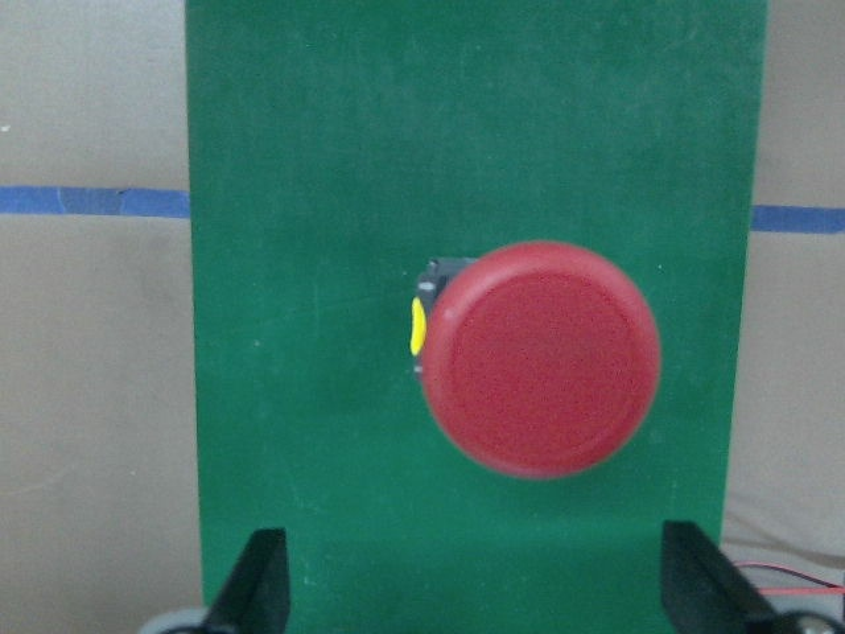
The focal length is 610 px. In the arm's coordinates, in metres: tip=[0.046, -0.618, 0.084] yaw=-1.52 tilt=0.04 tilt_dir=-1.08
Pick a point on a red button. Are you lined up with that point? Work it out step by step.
Red button: at (541, 358)
Going straight down, the gripper lands at: (464, 513)
Offset right in the picture: about 0.016 m
Offset up in the picture: about 0.050 m
Picture right, in the arm's axes = (cos(yaw), sin(yaw)) = (cos(-1.52), sin(-1.52)) = (0.051, -0.999)
Picture up, in the arm's axes = (-sin(yaw), cos(yaw)) = (0.999, 0.051)
Move = offset right * picture right + offset up * picture up = 0.016 * (0.051, -0.999) + 0.050 * (0.999, 0.051) = (0.051, -0.013) m
Goal = tip + move = (0.046, -0.618) + (0.051, -0.013) = (0.097, -0.631) m
Distance to move = sqrt(0.051^2 + (-0.013)^2) = 0.053 m
Lined up (within 0.02 m)? 0.053 >= 0.02, so no
